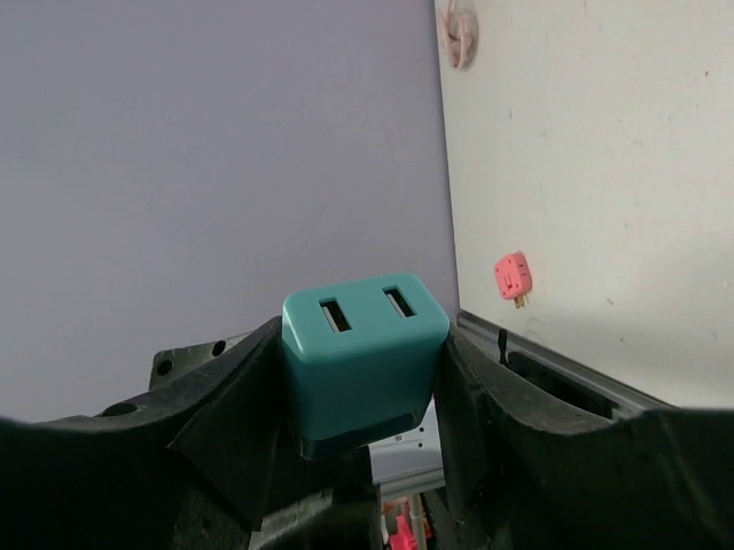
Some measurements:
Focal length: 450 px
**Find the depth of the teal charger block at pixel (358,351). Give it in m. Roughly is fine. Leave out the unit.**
0.10

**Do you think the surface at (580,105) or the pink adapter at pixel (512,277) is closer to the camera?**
surface at (580,105)

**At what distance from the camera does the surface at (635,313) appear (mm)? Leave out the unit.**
436

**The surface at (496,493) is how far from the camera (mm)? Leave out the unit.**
75

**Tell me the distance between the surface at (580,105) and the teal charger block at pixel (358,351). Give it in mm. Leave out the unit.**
466

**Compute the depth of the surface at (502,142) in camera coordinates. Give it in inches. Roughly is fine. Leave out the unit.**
25

